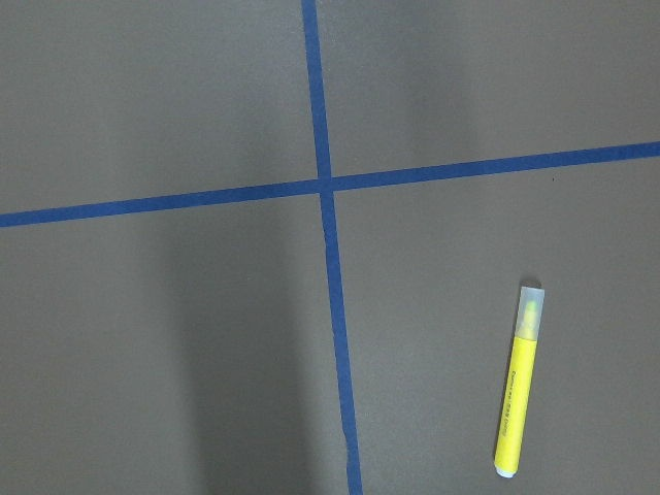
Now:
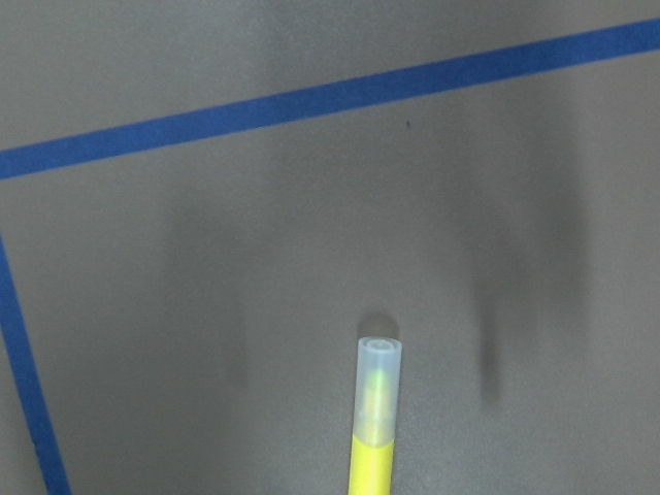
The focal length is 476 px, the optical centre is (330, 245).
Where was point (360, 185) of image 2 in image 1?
[529, 206]
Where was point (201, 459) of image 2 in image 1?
[425, 348]
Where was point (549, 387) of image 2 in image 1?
[619, 321]
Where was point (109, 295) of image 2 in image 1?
[390, 252]
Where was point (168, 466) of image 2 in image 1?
[406, 350]
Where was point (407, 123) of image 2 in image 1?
[556, 178]
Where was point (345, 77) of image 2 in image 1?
[527, 154]
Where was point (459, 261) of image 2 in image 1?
[576, 250]
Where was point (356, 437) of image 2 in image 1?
[518, 337]
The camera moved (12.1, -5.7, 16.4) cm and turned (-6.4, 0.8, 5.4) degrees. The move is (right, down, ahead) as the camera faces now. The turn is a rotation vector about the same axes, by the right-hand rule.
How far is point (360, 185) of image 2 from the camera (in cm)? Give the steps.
In image 1: (529, 206)
Lens distortion: small
Corrected for the turn = (529, 206) rotated by (6.4, -0.8, -5.4) degrees = (518, 134)
Parallax in x = 518 - 360 = 158 px
Pixels from centre = 518 - 330 = 188 px
Depth = (focal length * move right - pixels from centre * move ahead) / parallax = (476 * 12.1 - 188 * 16.4) / 158 = (5759.6 - 3083.2) / 158 = 2676.4 / 158 = 16.9 cm
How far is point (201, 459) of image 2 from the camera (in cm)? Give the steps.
In image 1: (425, 348)
Lens distortion: small
Corrected for the turn = (425, 348) rotated by (6.4, -0.8, -5.4) degrees = (423, 284)
Parallax in x = 423 - 201 = 222 px
Pixels from centre = 423 - 330 = 93 px
Depth = (focal length * move right - pixels from centre * move ahead) / parallax = (476 * 12.1 - 93 * 16.4) / 222 = (5759.6 - 1525.2) / 222 = 4234.4 / 222 = 19.1 cm
